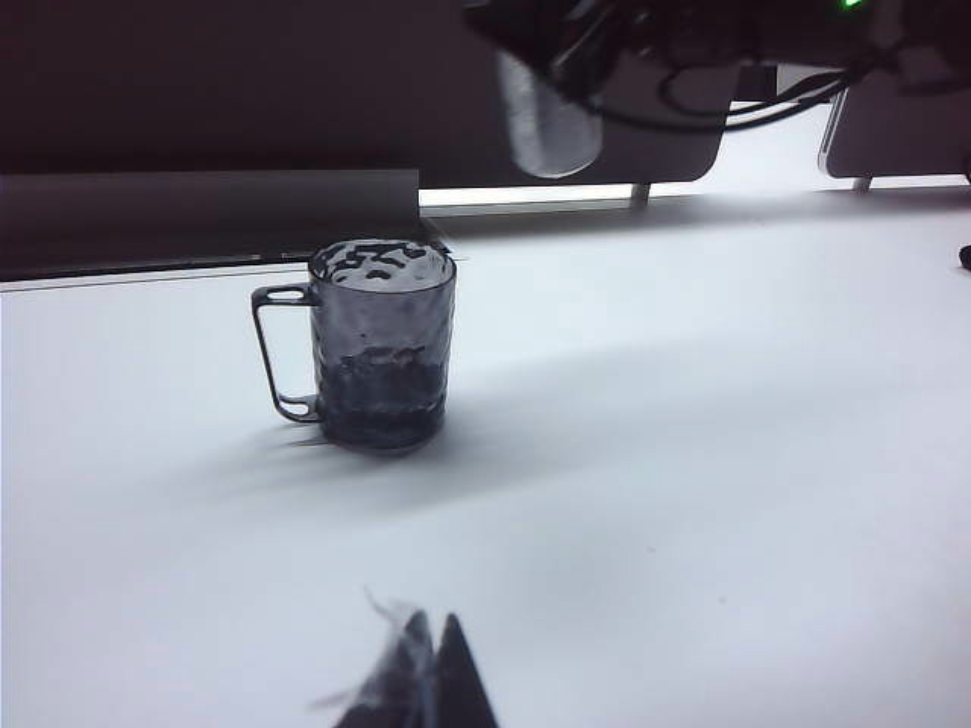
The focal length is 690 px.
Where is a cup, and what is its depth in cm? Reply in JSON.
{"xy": [380, 296], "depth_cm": 33.4}
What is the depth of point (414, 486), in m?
0.362
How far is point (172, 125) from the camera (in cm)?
60.5
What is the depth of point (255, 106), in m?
0.624
